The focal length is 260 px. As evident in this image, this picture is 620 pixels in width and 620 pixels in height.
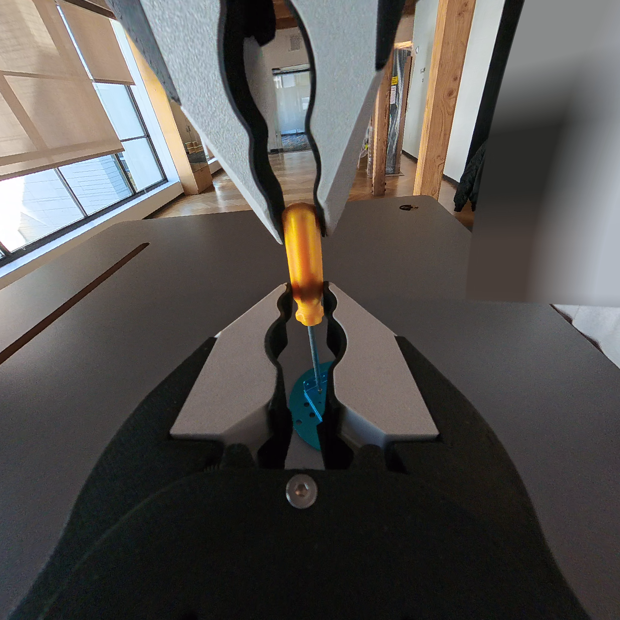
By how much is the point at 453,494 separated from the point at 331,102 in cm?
11.0

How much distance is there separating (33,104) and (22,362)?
465.9 centimetres

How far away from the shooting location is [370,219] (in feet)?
1.629

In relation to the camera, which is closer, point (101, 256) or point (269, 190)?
point (269, 190)

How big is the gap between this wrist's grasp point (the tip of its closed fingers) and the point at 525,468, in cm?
17.1

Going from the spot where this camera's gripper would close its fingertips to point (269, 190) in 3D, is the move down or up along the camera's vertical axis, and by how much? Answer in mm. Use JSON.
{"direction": "up", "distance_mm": 36}

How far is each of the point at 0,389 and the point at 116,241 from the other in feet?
1.275

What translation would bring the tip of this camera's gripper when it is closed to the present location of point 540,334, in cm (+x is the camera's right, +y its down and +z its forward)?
(21.1, 3.6, 8.4)

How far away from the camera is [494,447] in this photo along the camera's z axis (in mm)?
61

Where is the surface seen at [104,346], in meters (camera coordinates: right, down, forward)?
(-0.229, 0.040, 0.289)

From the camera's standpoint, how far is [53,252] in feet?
9.913

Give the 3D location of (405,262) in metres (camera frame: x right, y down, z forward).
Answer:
(0.132, -0.065, 0.359)

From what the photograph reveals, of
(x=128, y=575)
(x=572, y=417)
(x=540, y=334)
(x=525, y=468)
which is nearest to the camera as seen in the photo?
(x=128, y=575)

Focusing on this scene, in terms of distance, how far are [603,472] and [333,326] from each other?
0.621 ft

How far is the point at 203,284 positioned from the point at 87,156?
4889 millimetres

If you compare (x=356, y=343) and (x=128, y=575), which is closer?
(x=128, y=575)

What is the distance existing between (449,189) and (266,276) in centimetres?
473.0

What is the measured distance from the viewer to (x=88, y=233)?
3.468m

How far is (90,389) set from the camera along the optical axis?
0.242 metres

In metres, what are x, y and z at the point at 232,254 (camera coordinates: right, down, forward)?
(-0.132, -0.094, 0.441)

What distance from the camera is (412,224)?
0.457m

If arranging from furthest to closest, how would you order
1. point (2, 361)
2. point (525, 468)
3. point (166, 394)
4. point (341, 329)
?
point (2, 361)
point (525, 468)
point (341, 329)
point (166, 394)

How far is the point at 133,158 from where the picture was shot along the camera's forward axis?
15.673ft

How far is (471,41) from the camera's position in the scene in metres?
3.636

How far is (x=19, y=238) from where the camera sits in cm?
301.6

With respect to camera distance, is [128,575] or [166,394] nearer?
[128,575]

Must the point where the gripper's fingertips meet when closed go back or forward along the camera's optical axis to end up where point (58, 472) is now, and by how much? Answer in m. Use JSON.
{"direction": "forward", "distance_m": 0.033}
